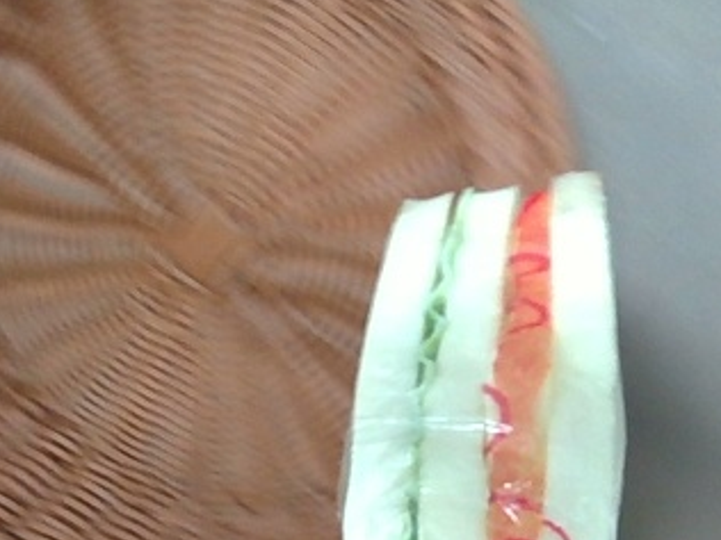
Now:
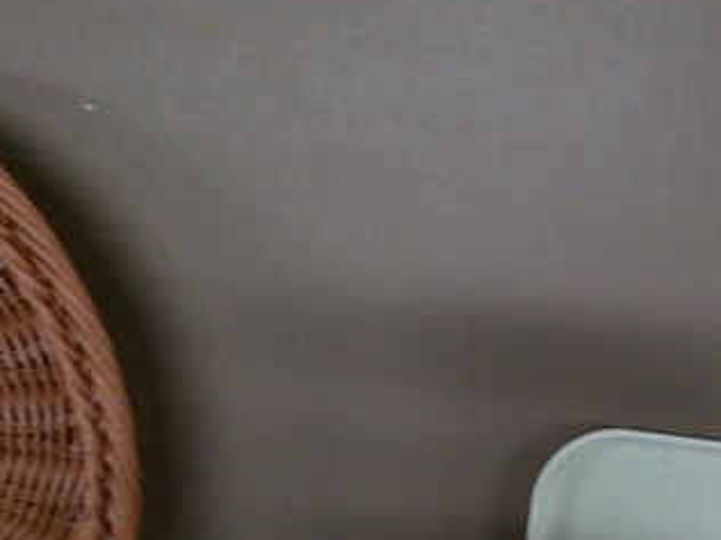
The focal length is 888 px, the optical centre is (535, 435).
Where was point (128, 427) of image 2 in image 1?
hidden
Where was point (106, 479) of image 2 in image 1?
hidden
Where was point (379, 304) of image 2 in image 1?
out of view
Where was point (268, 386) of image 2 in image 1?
[658, 351]
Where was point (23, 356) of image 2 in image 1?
hidden
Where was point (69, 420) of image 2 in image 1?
hidden
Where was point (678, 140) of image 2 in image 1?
out of view
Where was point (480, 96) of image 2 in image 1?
out of view
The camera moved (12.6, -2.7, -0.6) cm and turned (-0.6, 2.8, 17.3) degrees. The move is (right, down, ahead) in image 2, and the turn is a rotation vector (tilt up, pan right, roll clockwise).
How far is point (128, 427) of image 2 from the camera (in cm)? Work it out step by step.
Same point in image 1: hidden, so can't triangulate
Depth by eye ≈ 30.1 cm
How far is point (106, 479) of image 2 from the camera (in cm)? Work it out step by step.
Same point in image 1: hidden, so can't triangulate
Depth by eye ≈ 30.4 cm
